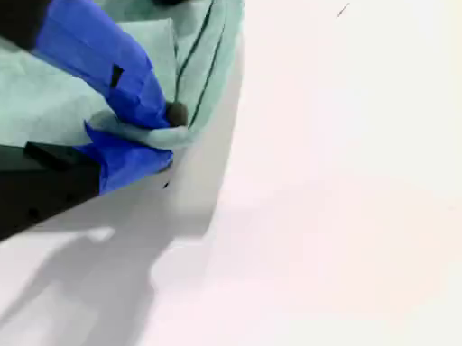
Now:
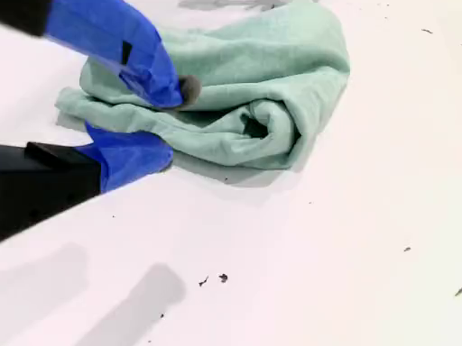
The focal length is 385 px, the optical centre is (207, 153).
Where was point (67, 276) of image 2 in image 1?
out of view
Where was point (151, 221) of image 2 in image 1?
out of view
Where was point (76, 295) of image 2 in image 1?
out of view
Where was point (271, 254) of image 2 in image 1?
out of view
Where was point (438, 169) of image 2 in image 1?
[108, 257]
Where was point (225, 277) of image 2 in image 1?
out of view
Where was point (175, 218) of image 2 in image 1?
out of view
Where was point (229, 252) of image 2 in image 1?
out of view
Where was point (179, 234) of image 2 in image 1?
out of view
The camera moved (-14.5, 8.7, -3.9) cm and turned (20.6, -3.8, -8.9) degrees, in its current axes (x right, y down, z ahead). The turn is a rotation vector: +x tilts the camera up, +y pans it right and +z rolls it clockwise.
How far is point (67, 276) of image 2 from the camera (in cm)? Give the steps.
Same point in image 1: out of view, so can't triangulate
Depth by eye ≈ 14.4 cm
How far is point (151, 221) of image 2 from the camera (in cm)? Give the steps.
Same point in image 1: out of view, so can't triangulate
Depth by eye ≈ 16.4 cm
